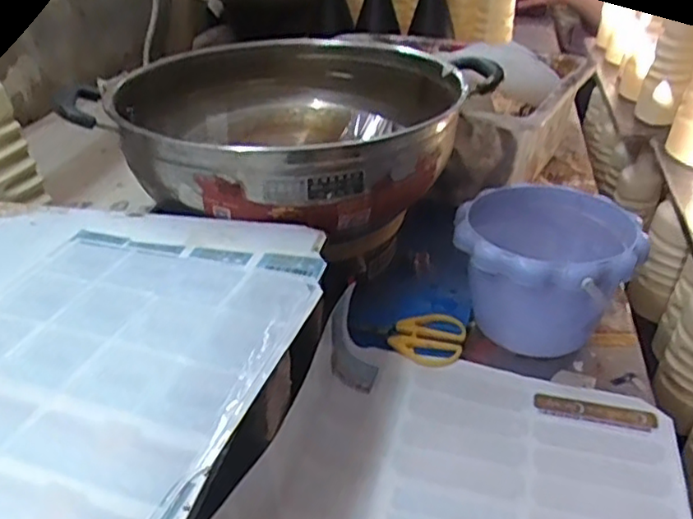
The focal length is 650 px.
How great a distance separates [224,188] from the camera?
0.502 m

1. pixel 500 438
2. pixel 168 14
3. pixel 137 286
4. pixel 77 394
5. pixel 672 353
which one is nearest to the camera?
pixel 77 394

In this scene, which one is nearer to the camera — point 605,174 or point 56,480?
point 56,480

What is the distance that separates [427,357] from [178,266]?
232mm

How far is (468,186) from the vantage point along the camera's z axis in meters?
0.783

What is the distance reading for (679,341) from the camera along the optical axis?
80.5cm

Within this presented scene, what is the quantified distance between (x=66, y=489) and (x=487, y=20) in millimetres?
1083

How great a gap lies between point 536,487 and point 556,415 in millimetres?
75

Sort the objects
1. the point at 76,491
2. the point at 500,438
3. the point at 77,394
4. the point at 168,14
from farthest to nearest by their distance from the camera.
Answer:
the point at 168,14 > the point at 500,438 > the point at 77,394 > the point at 76,491

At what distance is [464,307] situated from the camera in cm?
62.6

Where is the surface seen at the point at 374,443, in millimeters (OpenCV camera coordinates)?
(22, 142, 501)

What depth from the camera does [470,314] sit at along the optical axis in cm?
61.8

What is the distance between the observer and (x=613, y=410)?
521 millimetres

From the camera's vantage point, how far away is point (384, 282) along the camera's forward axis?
660 mm

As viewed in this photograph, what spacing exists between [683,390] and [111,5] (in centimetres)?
111.3

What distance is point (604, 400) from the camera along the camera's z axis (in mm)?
530

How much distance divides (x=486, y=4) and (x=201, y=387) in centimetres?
97.5

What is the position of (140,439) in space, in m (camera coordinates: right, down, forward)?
(-0.105, 0.092, 0.332)

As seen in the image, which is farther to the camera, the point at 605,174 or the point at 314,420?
the point at 605,174

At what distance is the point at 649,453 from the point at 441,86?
1.215 ft

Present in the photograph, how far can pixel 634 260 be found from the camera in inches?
19.74

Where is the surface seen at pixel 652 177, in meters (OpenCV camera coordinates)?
(0.538, -0.144, 1.144)

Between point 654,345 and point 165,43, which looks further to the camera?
point 165,43
